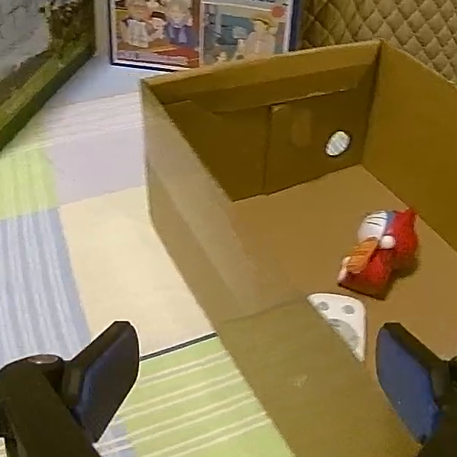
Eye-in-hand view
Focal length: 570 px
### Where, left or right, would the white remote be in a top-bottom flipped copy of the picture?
right

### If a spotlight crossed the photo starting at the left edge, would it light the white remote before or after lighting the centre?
after

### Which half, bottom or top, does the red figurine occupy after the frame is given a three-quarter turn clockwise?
top

